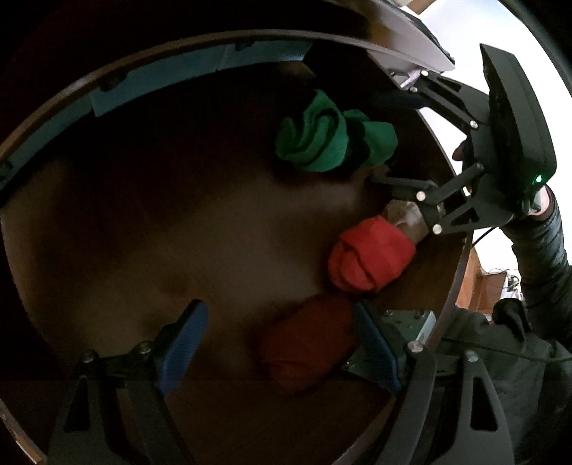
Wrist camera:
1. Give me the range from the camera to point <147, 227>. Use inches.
4.6 in or so.
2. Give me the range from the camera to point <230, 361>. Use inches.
4.7 in or so.
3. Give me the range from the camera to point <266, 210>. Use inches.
5.8 in or so.
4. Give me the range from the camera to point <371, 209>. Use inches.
7.4 in or so.
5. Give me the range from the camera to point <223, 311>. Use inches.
5.0 in or so.
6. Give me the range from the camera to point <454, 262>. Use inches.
4.8 in or so.
